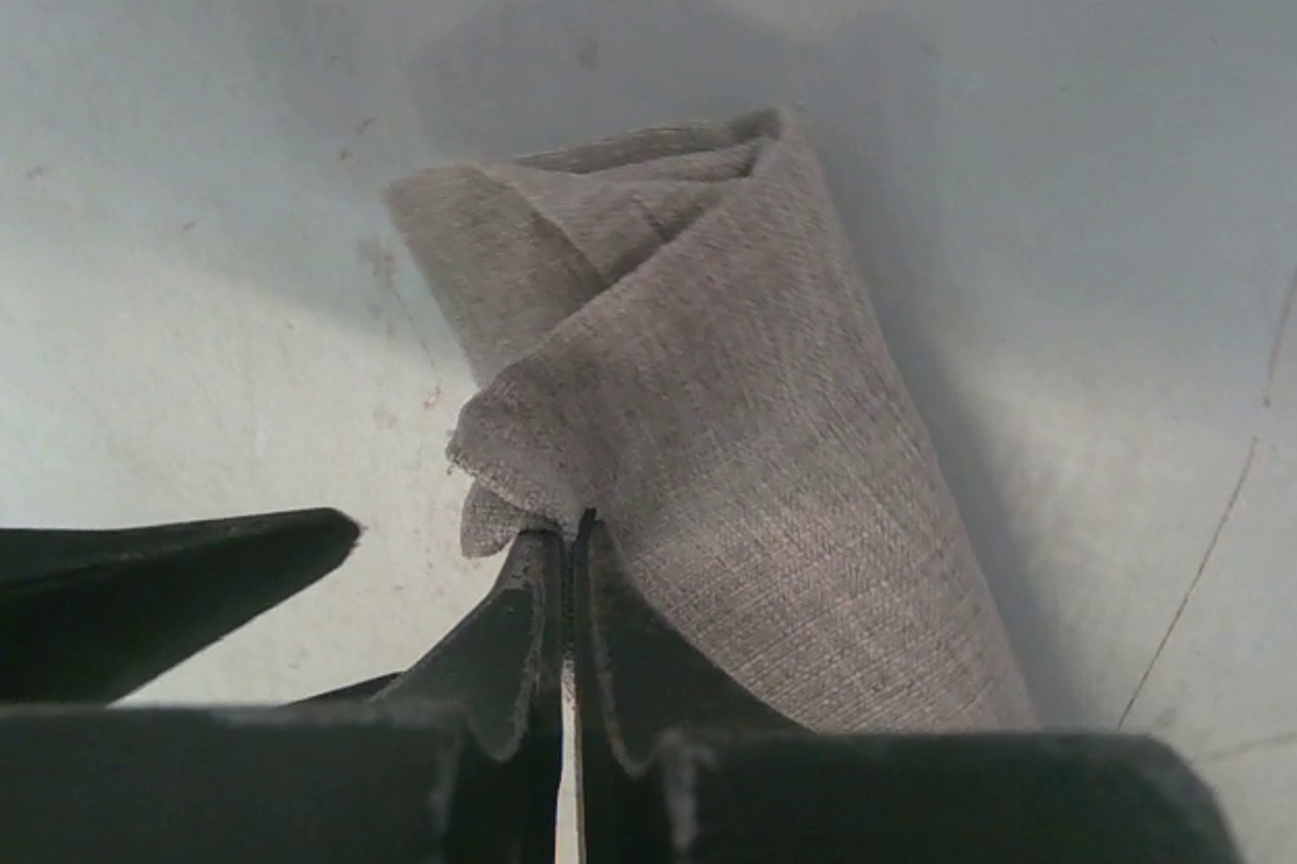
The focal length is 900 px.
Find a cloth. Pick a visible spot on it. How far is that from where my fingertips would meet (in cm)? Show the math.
Where the fingertips would meet: at (569, 535), depth ~ 14.9 cm
Cloth: at (690, 407), depth ~ 14.0 cm
Ahead = object depth - fingertip depth = 14.0 - 14.9 = -0.9 cm
Right of the fingertips ~ 1.9 cm
Down from the fingertips ~ -2.1 cm
Distance = sqrt(ahead**2 + right**2 + down**2) = sqrt((-0.9)**2 + 1.9**2 + (-2.1)**2) = 3.0 cm
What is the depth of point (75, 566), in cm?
14.0
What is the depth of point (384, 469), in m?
0.23
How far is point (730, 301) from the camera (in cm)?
13.4
